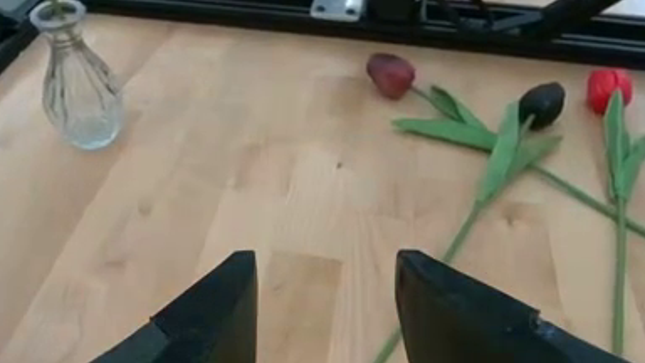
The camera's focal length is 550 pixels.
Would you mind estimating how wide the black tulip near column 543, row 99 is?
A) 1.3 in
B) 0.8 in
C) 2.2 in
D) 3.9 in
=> A)
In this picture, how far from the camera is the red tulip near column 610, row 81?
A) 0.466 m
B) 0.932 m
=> A)
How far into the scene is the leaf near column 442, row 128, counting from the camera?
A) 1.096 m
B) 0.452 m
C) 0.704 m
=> B)
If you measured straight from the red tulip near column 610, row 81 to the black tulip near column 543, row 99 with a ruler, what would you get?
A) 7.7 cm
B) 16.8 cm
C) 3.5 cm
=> A)
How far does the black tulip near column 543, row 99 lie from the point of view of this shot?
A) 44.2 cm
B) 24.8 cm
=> A)
